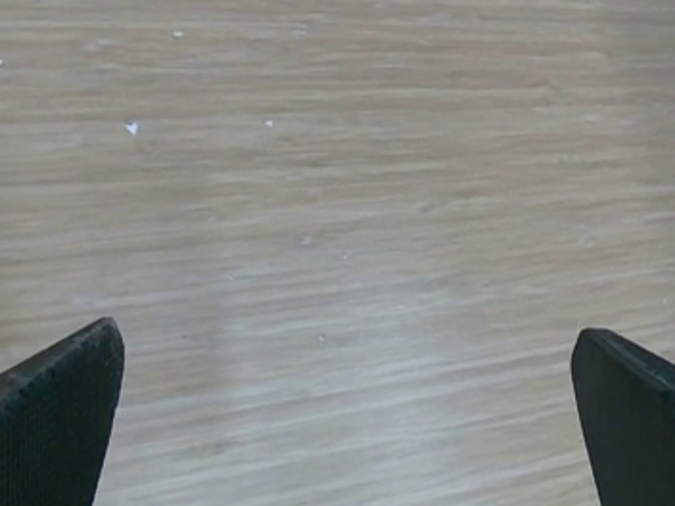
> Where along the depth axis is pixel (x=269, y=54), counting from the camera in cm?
About 38.2 centimetres.
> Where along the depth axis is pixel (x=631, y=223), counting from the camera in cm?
About 44.8 centimetres.
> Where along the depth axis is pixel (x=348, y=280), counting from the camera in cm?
About 38.2 centimetres.
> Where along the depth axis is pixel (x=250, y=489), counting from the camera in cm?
About 35.4 centimetres.
